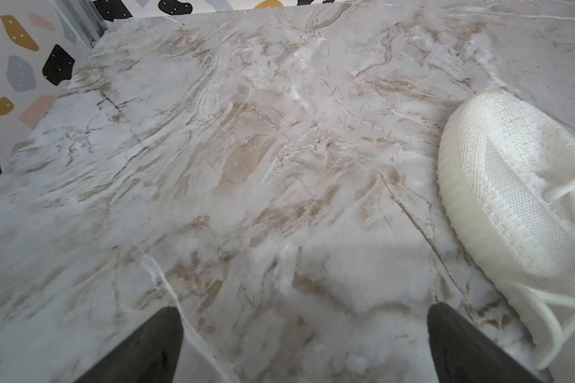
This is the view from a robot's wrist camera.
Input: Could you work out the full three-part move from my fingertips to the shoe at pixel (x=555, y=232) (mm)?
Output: right 126; up 7; forward 38
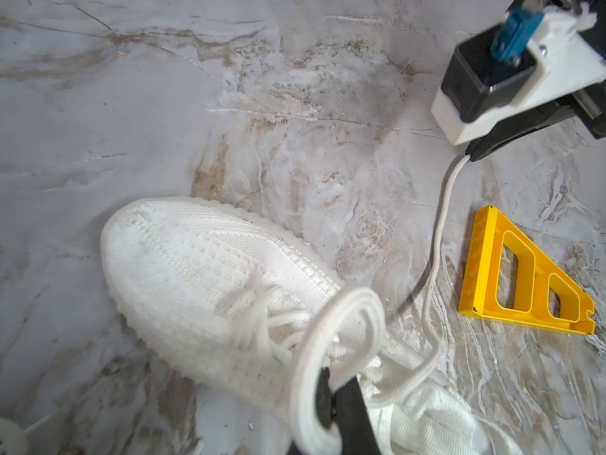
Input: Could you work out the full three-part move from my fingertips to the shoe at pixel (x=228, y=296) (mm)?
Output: left 53; up 5; forward 39
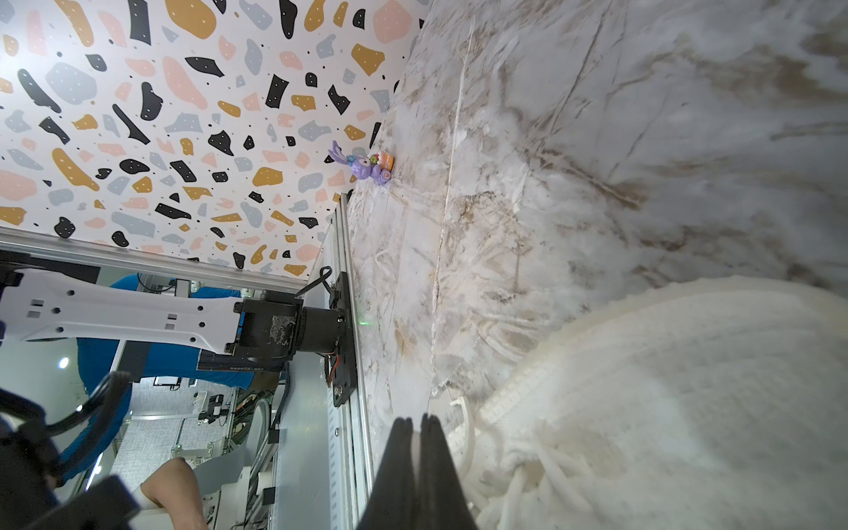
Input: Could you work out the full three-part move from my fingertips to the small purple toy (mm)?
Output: left 64; up 13; forward 376
